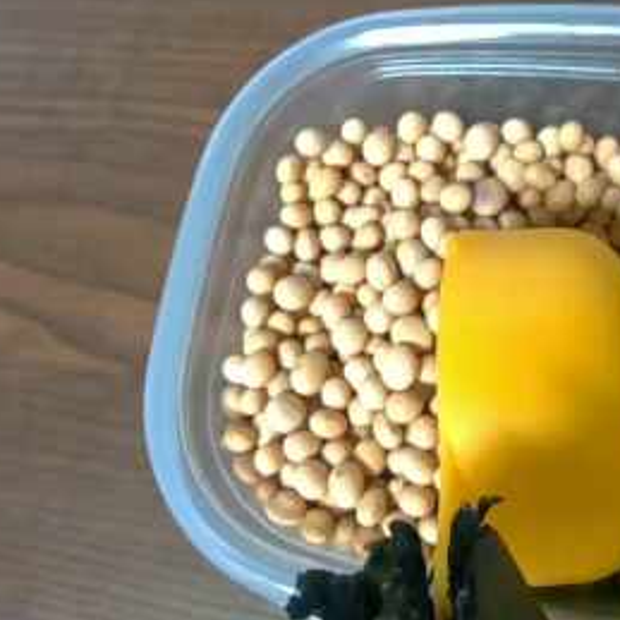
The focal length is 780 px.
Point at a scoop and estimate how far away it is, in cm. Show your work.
Position in the image: (542, 372)
Edge pixels: (542, 231), (542, 585)
Size in pixels = 585 − 231 = 354 px
Physical size ≈ 5.7 cm
Distance from the camera = focal length × physical size ÷ size in pixels = 780 × 5.7 ÷ 354 = 12.6 cm
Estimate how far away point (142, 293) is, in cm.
23.5
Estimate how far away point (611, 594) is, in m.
0.140
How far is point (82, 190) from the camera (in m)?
0.250
